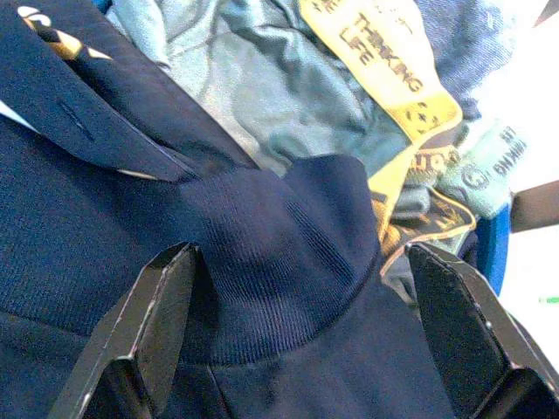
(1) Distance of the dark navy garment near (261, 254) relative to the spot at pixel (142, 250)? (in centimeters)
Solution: My estimate is 3.8 centimeters.
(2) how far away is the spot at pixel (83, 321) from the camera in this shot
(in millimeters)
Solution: About 97 millimeters.
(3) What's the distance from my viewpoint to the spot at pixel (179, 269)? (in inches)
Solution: It's about 3.6 inches away.
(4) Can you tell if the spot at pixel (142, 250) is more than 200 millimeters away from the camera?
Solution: no
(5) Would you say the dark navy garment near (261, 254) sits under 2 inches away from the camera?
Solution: no
